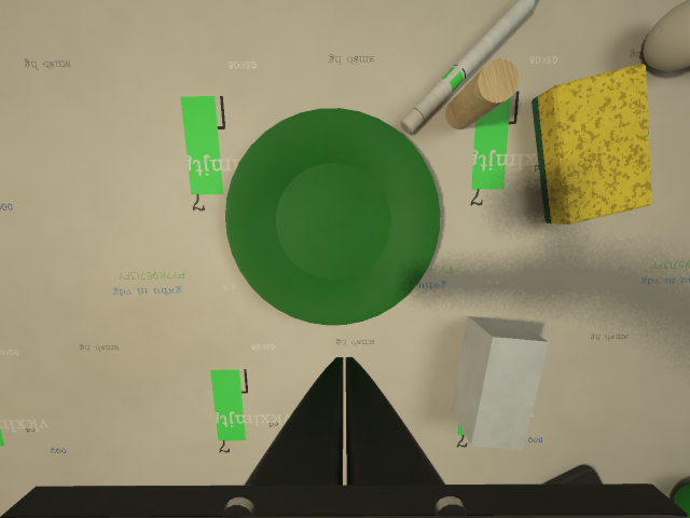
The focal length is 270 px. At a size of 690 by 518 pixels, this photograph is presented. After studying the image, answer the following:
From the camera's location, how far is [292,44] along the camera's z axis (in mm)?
219

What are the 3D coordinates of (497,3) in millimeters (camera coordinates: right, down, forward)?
(122, -205, 215)

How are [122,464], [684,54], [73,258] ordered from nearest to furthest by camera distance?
[684,54]
[73,258]
[122,464]

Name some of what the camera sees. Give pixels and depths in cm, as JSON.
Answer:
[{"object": "block", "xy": [497, 382], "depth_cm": 22.1}, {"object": "marker", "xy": [467, 64], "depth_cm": 21.0}, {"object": "cylinder", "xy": [483, 93], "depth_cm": 17.4}, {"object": "plate", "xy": [332, 216], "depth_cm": 23.8}, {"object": "sponge", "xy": [594, 146], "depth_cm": 20.9}]

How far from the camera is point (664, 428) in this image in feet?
0.919

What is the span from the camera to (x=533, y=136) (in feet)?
0.761

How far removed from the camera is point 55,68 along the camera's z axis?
22.0 centimetres

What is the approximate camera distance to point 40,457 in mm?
280

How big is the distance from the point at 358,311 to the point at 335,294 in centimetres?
2.6

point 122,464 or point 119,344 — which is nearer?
point 119,344

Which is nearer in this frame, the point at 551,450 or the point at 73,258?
the point at 73,258

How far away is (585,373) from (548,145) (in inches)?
8.94

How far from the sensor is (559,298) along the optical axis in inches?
10.08

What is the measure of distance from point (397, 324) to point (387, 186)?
0.425ft

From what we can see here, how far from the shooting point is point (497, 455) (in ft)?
0.932

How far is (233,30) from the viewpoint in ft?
0.711

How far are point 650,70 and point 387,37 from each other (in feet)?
0.728

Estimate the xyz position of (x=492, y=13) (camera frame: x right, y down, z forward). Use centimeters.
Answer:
(11.9, -19.8, 21.6)
